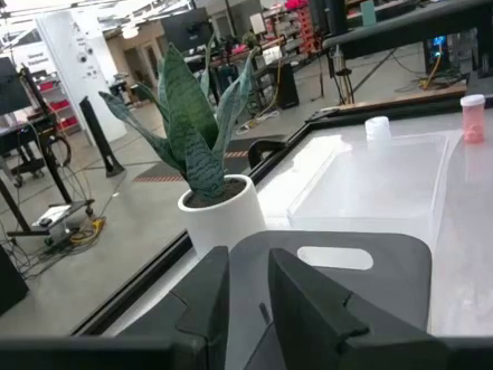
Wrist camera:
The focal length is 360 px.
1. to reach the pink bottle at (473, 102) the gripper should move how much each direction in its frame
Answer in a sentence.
The TCP reaches the pink bottle at (473, 102) after a tool-frame translation of 11 inches to the right, 1 inch up and 13 inches forward.
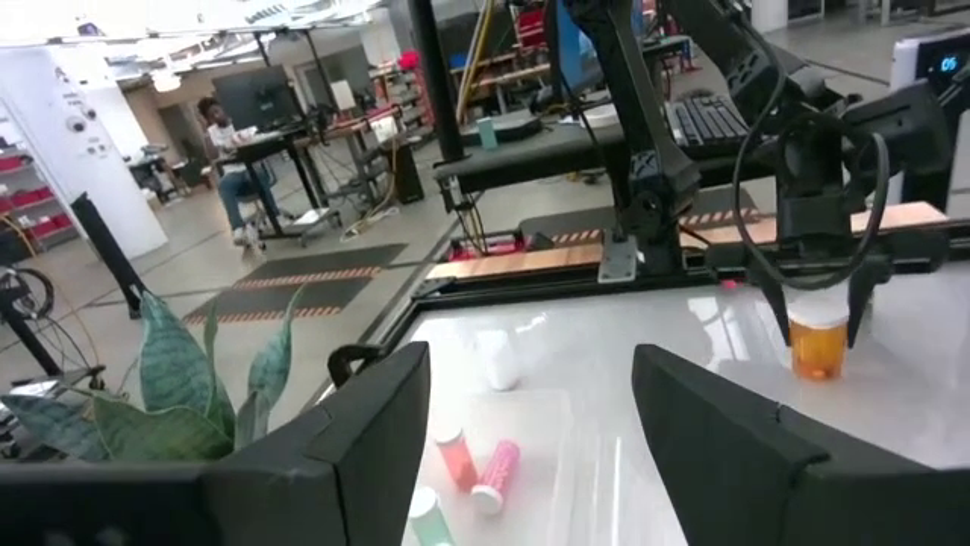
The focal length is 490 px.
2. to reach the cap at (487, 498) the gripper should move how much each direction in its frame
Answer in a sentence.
The TCP reaches the cap at (487, 498) after a tool-frame translation of 1 inch to the left, 10 inches down and 8 inches forward.
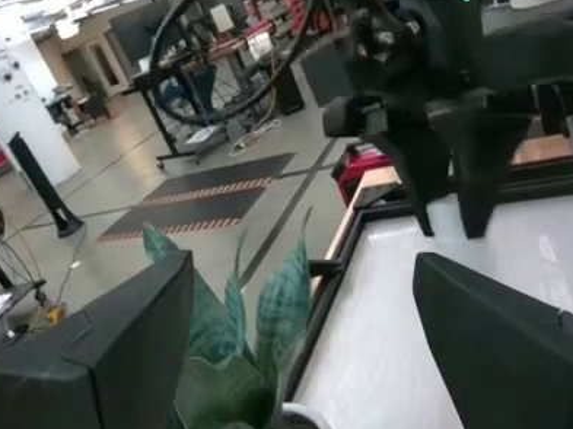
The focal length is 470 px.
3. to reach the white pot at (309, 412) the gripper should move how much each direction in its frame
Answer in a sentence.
The TCP reaches the white pot at (309, 412) after a tool-frame translation of 1 inch to the right, 9 inches down and 7 inches forward.
